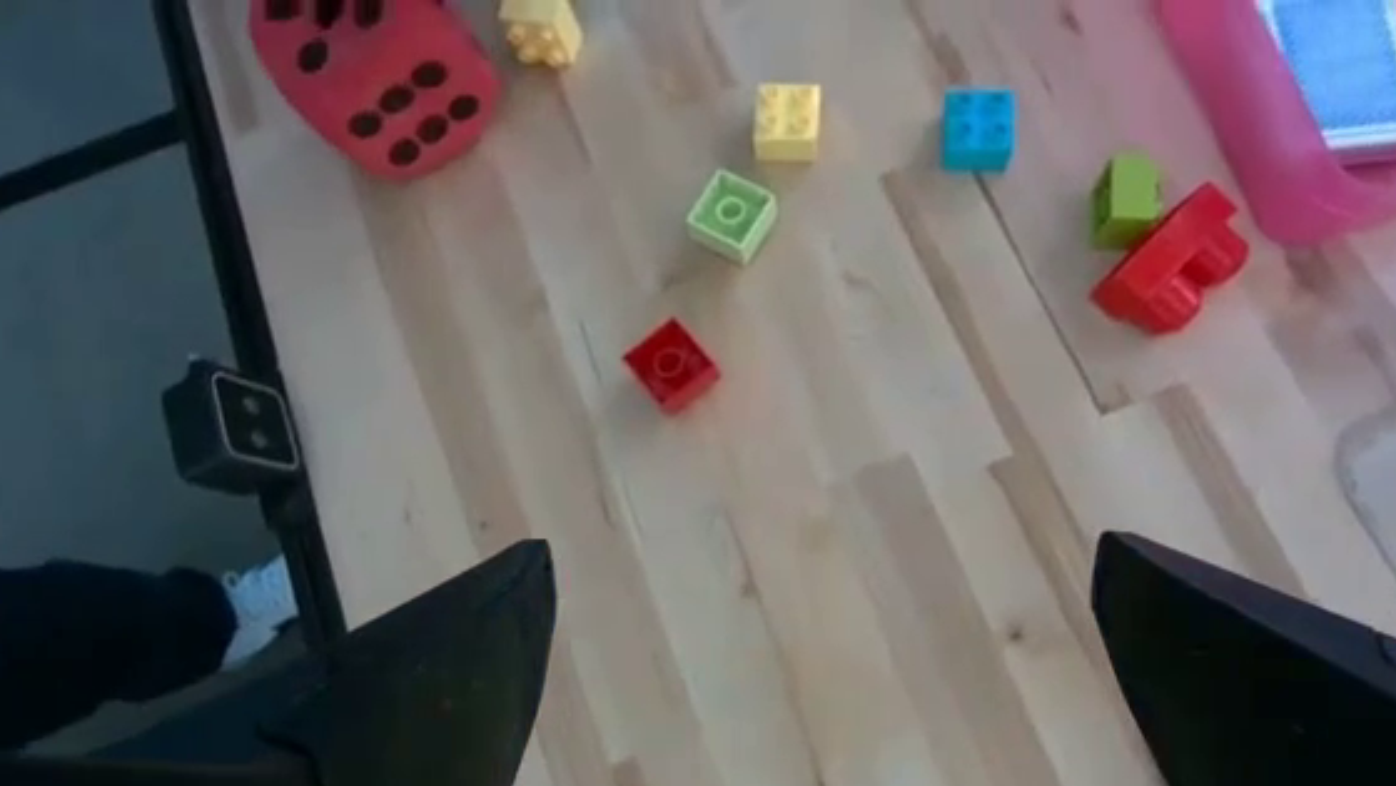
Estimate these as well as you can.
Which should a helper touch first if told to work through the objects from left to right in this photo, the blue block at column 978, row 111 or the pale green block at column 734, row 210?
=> The pale green block
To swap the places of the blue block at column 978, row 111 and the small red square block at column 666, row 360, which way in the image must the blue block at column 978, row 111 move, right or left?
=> Left
